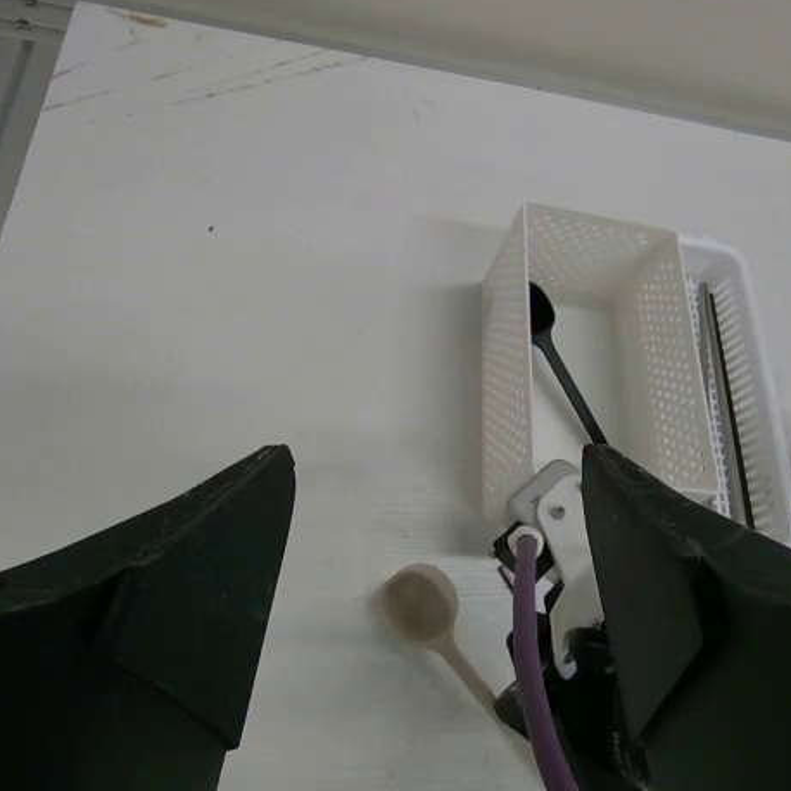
<question>What about the beige spoon seen at (417, 596), within 20 centimetres of the jaw tips?</question>
<answer>no</answer>
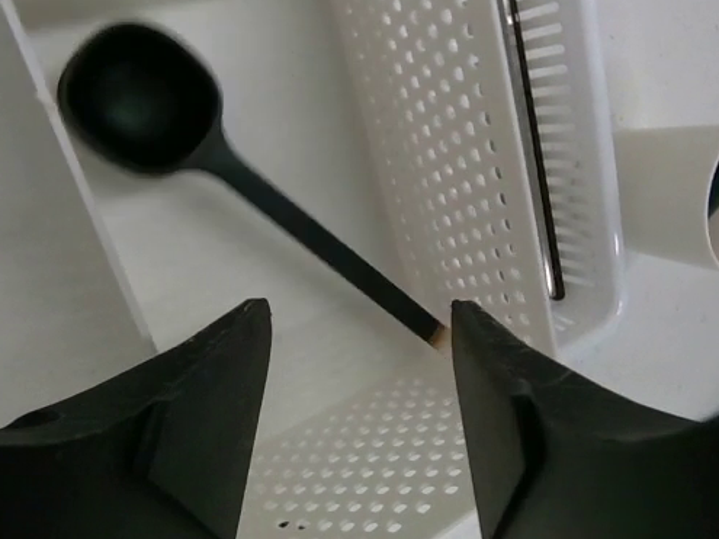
<question>What about the black spoon seen at (137, 96), within 6 centimetres of the jaw tips?</question>
<answer>no</answer>
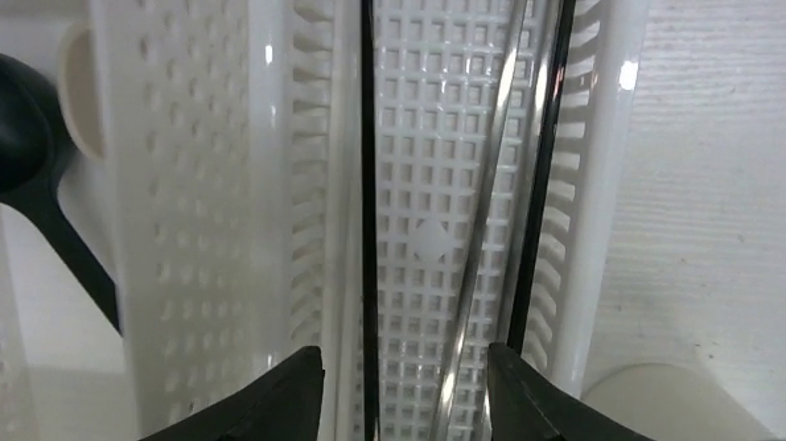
<question>What about the black spoon seen at (37, 149), within 9 centimetres of the jaw tips?</question>
<answer>no</answer>
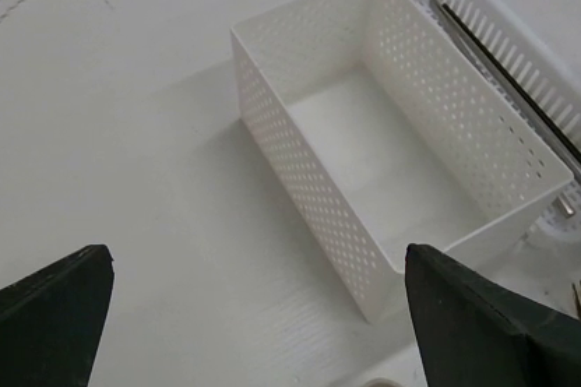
<question>What about the basket seen at (393, 147), within 60 centimetres of the jaw tips?</question>
<answer>yes</answer>
